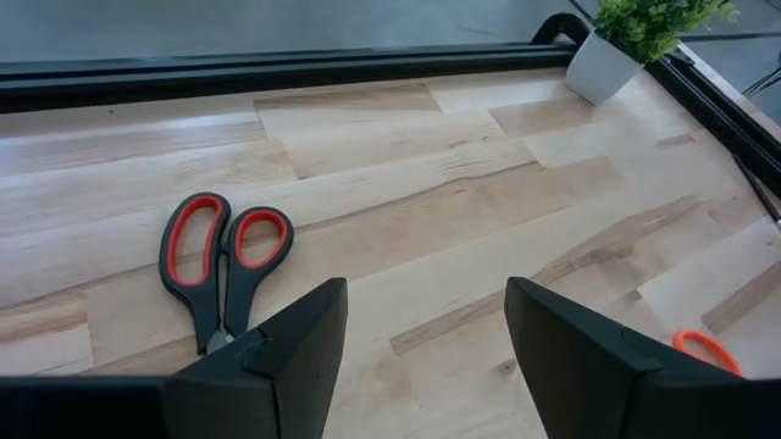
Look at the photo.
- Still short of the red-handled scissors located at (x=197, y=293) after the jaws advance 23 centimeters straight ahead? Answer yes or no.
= no
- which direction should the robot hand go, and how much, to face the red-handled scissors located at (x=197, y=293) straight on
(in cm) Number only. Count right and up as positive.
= (-12.1, -5.7)
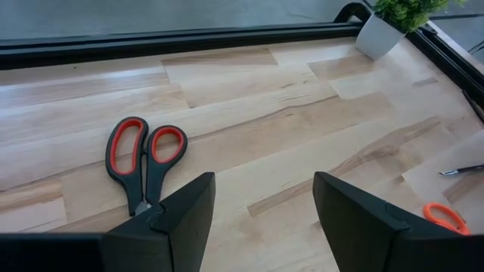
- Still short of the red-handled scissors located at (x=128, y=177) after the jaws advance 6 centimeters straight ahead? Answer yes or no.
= yes
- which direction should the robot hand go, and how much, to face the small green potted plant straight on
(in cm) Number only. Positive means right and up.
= (+24.7, +10.9)
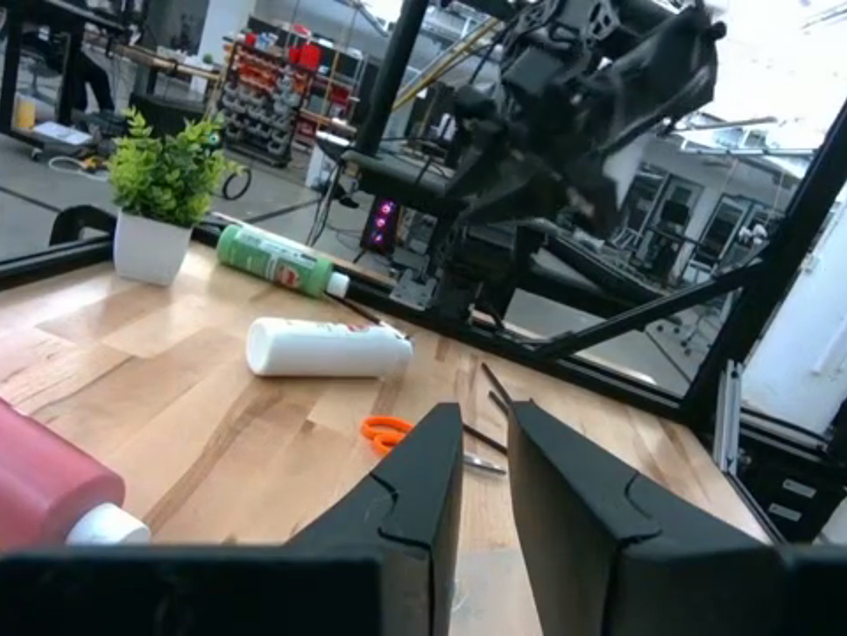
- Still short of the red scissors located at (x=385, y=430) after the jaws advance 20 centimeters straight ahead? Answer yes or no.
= yes
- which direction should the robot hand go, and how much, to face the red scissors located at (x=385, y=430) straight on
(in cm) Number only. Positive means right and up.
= (-5.3, -19.2)
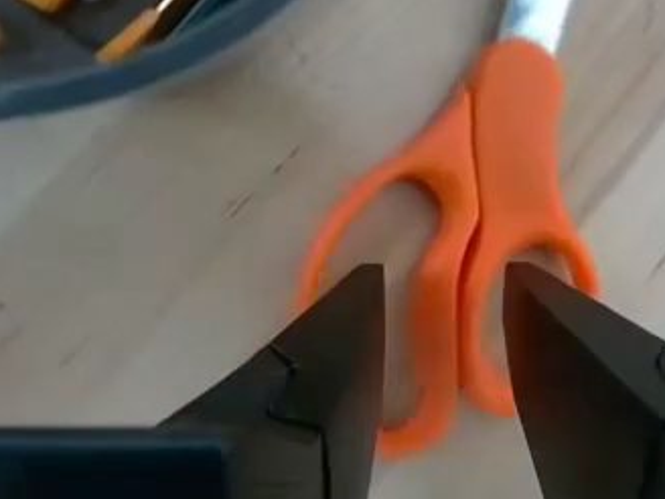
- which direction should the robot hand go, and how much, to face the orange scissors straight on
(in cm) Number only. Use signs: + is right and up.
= (+0.7, +1.6)
